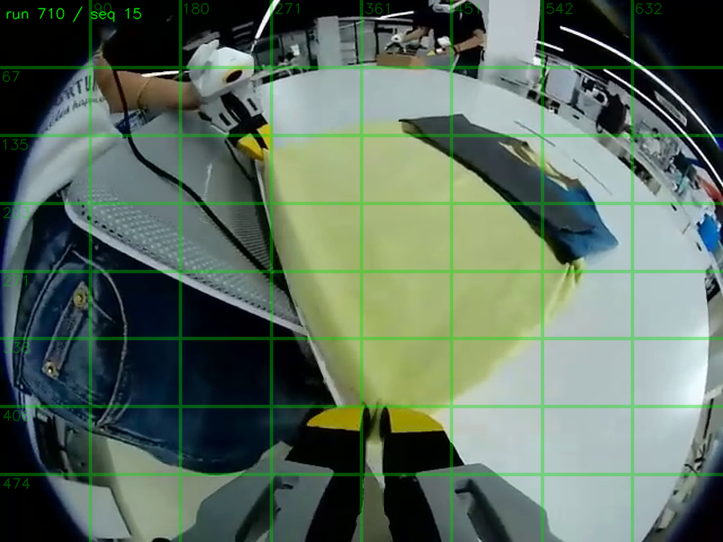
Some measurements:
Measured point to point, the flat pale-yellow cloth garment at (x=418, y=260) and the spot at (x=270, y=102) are 75 centimetres apart.
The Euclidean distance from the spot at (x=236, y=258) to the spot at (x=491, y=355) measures 18 centimetres.
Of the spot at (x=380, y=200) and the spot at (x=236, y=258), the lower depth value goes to the spot at (x=236, y=258).
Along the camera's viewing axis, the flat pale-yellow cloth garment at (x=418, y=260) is 17 centimetres out.
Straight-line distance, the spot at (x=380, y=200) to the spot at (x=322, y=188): 6 centimetres.
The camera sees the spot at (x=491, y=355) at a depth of 13 centimetres.
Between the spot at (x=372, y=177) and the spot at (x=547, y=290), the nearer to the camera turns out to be the spot at (x=547, y=290).
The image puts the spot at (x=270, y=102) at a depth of 51 centimetres.
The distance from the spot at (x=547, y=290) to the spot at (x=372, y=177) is 19 centimetres.
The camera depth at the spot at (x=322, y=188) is 21 centimetres.
